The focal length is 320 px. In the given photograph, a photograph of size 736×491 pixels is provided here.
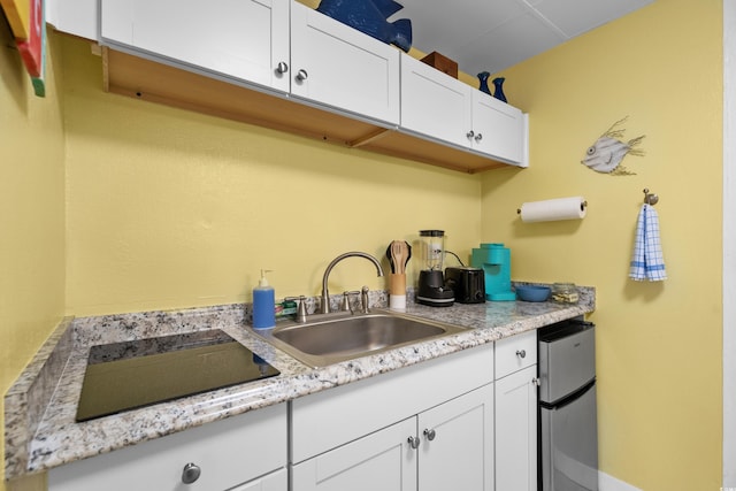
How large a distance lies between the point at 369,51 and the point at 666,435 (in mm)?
2073

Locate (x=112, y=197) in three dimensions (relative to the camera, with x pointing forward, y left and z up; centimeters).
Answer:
(102, 81, 15)

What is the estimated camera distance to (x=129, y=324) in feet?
3.37

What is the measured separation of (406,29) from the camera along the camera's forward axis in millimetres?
1405

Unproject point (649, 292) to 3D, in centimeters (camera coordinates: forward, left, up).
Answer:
(150, -130, -22)

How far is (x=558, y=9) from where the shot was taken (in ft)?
5.08

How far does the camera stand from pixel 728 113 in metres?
1.31

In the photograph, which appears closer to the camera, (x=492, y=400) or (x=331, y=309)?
(x=492, y=400)

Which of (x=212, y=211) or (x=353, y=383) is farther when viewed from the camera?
(x=212, y=211)

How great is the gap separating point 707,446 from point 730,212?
37.8 inches

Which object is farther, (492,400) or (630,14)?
(630,14)

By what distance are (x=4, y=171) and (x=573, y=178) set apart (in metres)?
2.11

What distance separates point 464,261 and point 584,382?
88 cm

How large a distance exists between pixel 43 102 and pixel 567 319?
2026 millimetres

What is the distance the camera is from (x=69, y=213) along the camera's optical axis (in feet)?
3.14

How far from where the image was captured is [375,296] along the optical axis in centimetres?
162

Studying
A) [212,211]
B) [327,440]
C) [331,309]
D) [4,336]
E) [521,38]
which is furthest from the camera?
[521,38]

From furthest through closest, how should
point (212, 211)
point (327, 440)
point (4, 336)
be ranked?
point (212, 211), point (327, 440), point (4, 336)

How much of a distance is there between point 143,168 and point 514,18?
1790 millimetres

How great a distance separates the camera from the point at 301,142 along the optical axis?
1424 mm

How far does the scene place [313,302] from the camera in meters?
1.42

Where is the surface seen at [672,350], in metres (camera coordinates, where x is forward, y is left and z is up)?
(1.43, -1.35, -0.46)

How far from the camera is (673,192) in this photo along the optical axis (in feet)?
4.71
